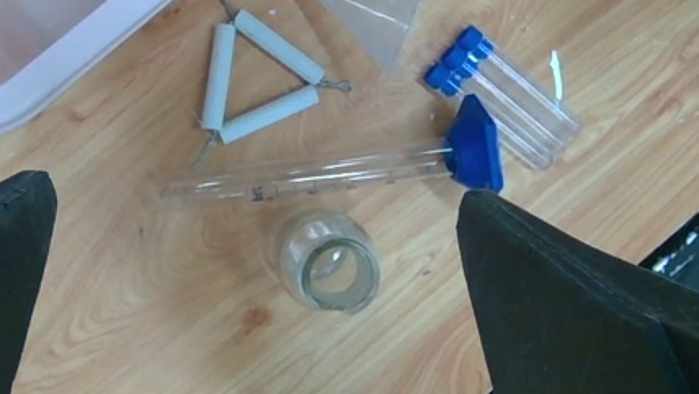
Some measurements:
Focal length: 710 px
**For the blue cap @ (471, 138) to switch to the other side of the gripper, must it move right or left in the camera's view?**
left

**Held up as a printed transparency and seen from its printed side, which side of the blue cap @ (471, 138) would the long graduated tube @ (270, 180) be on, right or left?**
left

